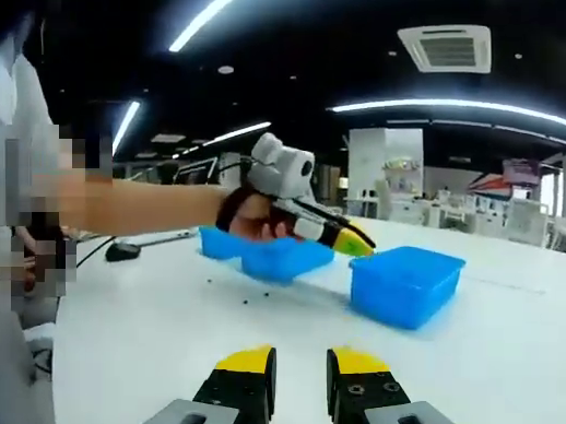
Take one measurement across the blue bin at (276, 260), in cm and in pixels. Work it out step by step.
Physical size ≈ 17.3 cm
Opposite edges: (242, 260), (331, 260)
Size in the image = 331 - 242 = 89 px
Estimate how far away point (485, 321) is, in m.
0.218
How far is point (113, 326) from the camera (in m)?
0.196
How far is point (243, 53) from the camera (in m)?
2.124
